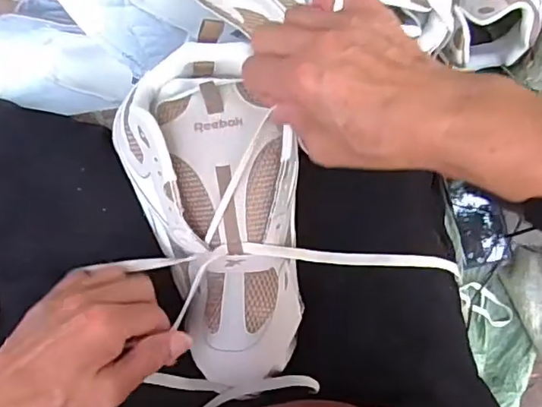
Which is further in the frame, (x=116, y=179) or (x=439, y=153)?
(x=116, y=179)

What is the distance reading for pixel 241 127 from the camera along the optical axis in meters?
0.383

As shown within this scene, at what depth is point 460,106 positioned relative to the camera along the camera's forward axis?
26.5 cm

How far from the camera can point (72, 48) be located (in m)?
0.584

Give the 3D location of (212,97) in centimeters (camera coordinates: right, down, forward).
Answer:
(-4.1, -7.4, 38.3)

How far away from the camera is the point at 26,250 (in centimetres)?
38.8

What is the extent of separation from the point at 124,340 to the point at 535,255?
2.040 ft

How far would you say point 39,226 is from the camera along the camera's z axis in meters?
0.381

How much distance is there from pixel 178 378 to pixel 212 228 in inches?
4.51

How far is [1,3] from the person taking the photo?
674mm

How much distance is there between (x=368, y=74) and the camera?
27.8cm

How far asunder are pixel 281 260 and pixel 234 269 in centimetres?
3.8

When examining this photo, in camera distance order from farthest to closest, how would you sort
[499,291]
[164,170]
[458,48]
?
[499,291] > [458,48] > [164,170]

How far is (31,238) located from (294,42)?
8.99 inches

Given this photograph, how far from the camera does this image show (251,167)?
1.257 feet

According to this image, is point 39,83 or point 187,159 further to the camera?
point 39,83

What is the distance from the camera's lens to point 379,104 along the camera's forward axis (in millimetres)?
274

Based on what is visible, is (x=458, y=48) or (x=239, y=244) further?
(x=458, y=48)

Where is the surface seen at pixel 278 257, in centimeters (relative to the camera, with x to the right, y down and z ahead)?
(0.5, 3.9, 39.7)

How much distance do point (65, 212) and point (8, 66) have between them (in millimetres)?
286

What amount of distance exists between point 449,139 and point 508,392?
63.5 centimetres

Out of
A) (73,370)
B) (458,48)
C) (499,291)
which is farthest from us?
(499,291)

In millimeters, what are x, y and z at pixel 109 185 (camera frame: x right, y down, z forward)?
(-121, -13, 408)
